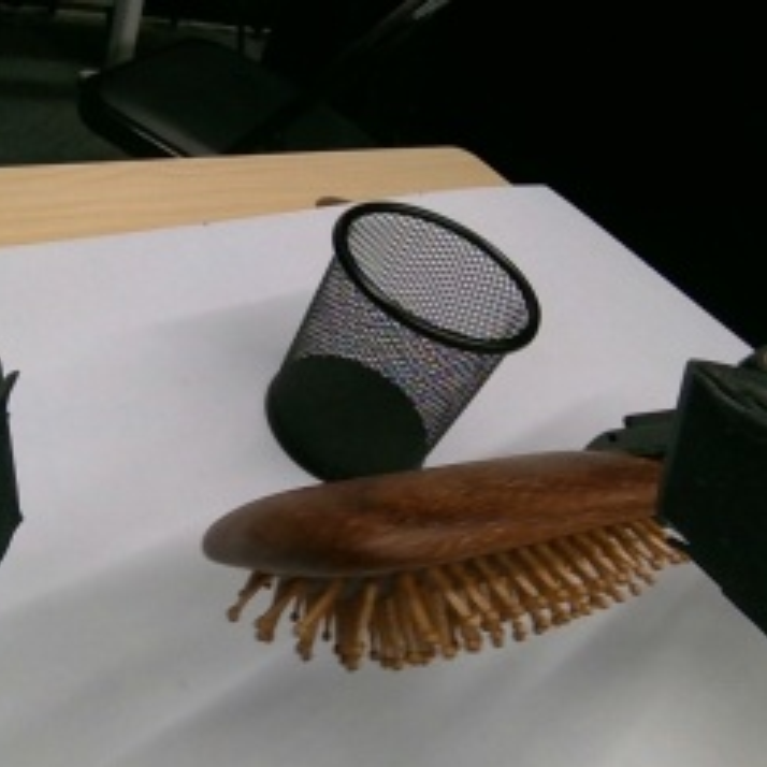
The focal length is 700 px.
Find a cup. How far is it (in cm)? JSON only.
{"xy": [381, 310], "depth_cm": 25.2}
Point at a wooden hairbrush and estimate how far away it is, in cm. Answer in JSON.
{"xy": [420, 559], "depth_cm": 14.7}
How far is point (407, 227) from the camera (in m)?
0.312
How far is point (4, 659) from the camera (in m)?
0.220
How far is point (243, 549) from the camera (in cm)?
16.9
